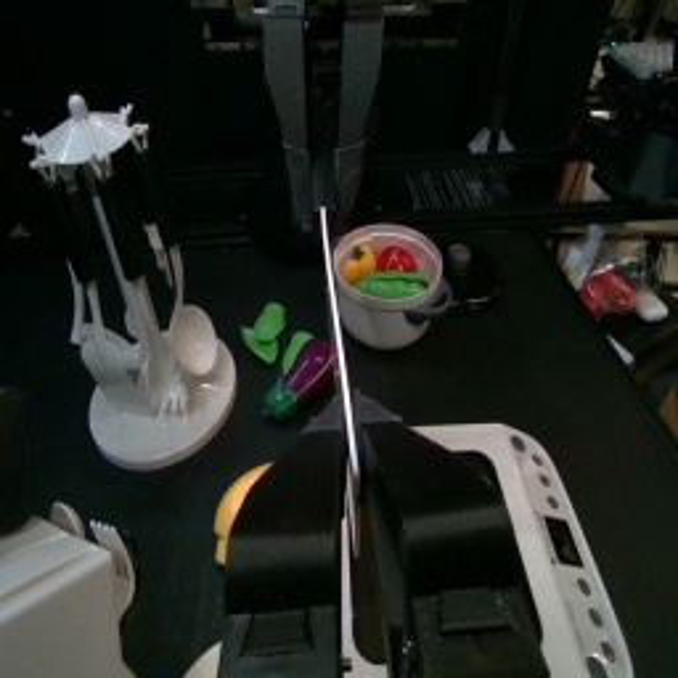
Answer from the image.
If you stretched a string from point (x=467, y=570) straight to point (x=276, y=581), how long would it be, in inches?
approx. 1.3 in

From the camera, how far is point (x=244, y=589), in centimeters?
approx. 7.0 cm

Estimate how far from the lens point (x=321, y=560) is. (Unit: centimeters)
approx. 7.0 cm

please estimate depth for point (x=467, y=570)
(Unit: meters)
approx. 0.071 m

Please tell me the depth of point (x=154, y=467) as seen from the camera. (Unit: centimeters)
approx. 39.4 cm

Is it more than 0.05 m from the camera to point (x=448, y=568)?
yes

